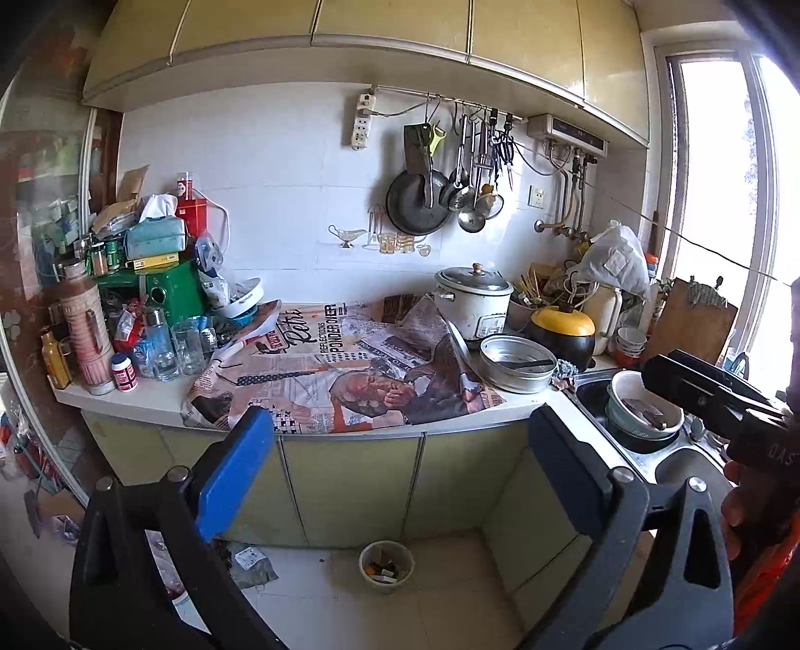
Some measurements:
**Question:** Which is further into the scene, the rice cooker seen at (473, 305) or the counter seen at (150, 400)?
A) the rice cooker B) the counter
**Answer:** A)

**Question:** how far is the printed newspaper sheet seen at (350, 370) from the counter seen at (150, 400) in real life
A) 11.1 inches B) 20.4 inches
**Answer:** B)

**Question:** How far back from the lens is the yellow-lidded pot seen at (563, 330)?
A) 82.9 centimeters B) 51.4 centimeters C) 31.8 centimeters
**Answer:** A)

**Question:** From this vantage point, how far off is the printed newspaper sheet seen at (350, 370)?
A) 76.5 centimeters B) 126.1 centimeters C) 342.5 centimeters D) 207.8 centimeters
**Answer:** A)

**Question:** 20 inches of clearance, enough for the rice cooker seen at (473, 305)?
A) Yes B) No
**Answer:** A)

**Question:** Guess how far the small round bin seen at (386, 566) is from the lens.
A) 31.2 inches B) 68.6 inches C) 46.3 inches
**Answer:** A)

